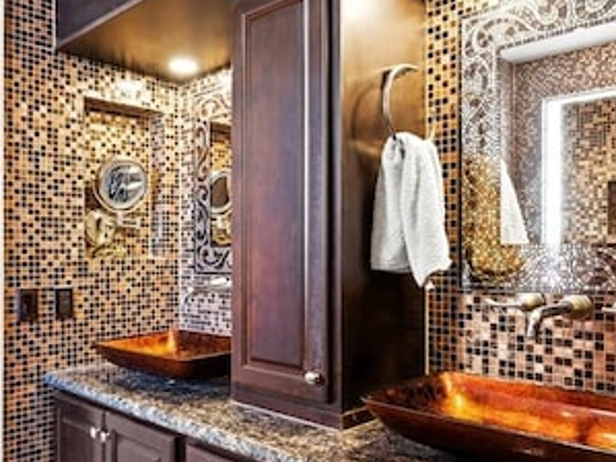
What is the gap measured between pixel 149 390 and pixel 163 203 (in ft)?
3.35

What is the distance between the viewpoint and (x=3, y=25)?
213cm

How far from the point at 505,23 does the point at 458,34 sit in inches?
5.6

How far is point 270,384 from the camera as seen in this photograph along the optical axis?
1671 mm

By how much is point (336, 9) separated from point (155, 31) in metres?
0.84

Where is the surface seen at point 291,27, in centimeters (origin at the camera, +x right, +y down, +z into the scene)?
(-5, -55, 168)

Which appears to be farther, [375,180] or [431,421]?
[375,180]

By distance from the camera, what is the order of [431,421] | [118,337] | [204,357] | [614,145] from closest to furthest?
[431,421], [614,145], [204,357], [118,337]

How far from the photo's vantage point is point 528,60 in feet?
5.48

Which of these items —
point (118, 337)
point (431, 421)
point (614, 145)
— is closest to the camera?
point (431, 421)

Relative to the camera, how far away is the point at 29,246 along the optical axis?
85.1 inches

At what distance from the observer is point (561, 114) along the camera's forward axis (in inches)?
63.0

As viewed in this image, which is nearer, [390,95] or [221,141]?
[390,95]

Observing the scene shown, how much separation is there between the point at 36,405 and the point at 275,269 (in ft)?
3.83

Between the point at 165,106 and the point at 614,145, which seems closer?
the point at 614,145

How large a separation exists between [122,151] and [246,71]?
97 cm

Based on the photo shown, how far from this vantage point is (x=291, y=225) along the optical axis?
1655mm

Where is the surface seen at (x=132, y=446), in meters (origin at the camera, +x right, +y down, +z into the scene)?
(-0.54, 0.66, 1.76)

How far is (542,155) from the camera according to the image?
1622 mm

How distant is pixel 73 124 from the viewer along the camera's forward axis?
2339 millimetres

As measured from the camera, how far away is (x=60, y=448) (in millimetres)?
2096

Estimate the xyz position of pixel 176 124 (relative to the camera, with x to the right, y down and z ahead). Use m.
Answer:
(-0.60, -0.48, 2.71)

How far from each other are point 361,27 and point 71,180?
4.31 feet
